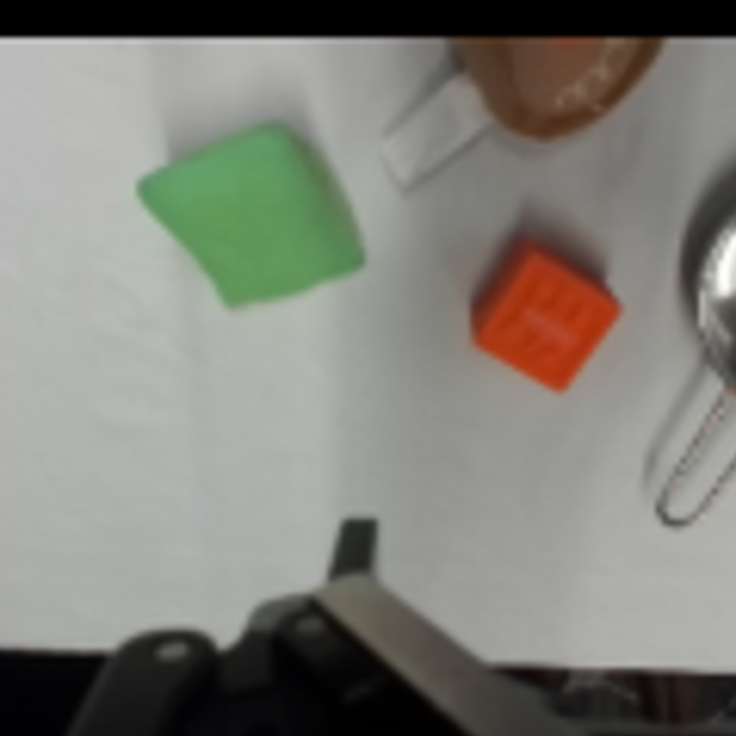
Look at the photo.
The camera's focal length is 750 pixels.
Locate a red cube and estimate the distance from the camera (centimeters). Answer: (547, 312), 37.9 centimetres
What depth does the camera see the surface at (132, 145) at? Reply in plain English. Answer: 42.9 centimetres.
